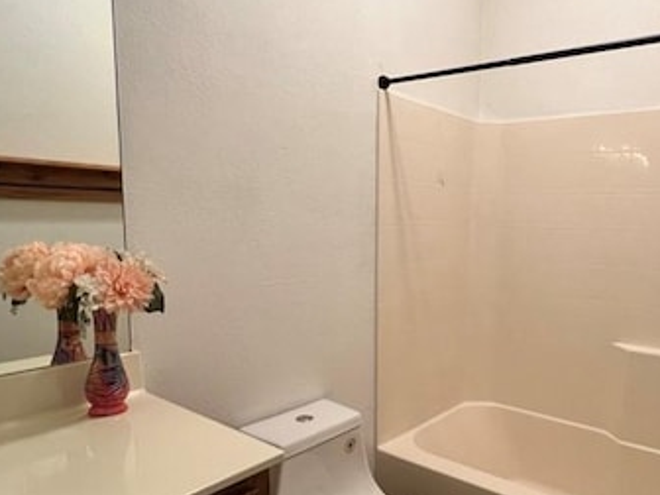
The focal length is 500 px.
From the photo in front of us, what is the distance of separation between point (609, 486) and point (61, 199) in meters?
2.12

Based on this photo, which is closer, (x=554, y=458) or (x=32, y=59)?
(x=32, y=59)

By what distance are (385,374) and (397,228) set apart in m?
0.57

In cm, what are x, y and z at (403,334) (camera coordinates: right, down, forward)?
(32, 36, 201)

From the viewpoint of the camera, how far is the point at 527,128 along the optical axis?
7.10 ft

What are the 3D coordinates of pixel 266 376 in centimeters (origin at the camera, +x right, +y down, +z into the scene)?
(-17, 40, 159)

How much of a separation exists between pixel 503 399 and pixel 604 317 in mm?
657

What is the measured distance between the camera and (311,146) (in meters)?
1.68

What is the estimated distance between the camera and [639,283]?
5.91 feet

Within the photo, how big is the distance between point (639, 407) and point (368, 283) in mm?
1214

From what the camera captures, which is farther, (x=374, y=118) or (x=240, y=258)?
(x=374, y=118)

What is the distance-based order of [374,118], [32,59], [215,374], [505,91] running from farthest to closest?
1. [505,91]
2. [374,118]
3. [215,374]
4. [32,59]

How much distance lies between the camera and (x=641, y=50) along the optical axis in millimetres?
1822

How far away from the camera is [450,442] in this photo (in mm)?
2108

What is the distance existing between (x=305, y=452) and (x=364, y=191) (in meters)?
0.90

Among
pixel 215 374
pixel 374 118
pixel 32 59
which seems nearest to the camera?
pixel 32 59

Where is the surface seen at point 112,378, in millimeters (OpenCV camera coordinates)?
(-434, 284, 1175)

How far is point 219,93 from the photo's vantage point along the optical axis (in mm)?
1467

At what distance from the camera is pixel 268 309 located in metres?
1.60

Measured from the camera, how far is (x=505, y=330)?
7.42ft

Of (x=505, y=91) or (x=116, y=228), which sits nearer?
(x=116, y=228)

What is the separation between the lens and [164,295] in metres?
1.37

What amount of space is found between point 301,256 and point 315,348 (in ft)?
1.04
